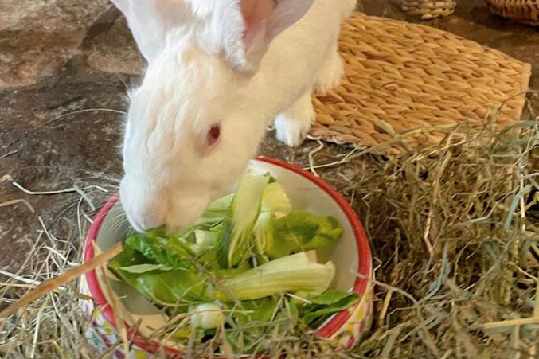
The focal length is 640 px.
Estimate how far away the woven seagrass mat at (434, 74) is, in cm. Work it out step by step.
Edges: (339, 44), (528, 90)
Physical size ≈ 18.0 cm
Size in the image = √((528 - 339)² + (90 - 44)²) = 195 px
Distance = focal length × physical size / size in the image = 640 × 18.0 / 195 = 59.1 cm
